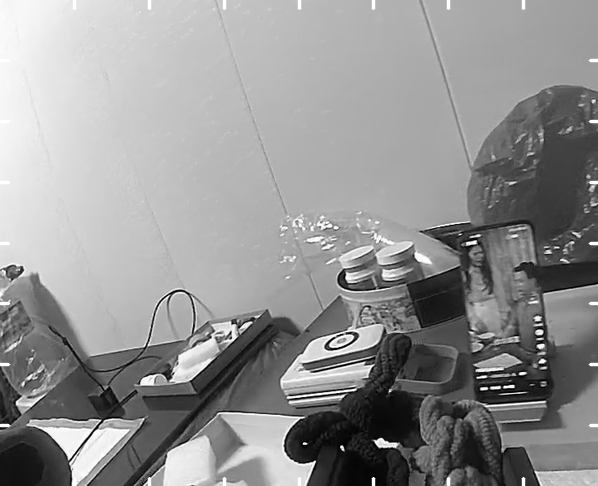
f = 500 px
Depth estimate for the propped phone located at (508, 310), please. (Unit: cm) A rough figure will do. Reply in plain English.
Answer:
41 cm, roughly.
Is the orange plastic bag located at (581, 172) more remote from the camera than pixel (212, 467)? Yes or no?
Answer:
Yes.
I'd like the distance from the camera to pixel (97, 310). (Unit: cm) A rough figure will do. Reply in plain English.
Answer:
It's about 154 cm away.
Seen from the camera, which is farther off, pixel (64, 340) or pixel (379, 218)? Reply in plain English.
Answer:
Pixel (64, 340) is deeper.
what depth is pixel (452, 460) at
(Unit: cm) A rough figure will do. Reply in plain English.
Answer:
Close to 10 cm.
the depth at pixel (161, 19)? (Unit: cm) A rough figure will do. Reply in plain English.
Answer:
It's roughly 103 cm from the lens.
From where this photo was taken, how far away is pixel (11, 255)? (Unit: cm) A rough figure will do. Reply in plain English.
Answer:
Close to 174 cm.
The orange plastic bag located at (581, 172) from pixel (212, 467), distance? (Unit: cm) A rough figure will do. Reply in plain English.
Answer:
It's about 52 cm.
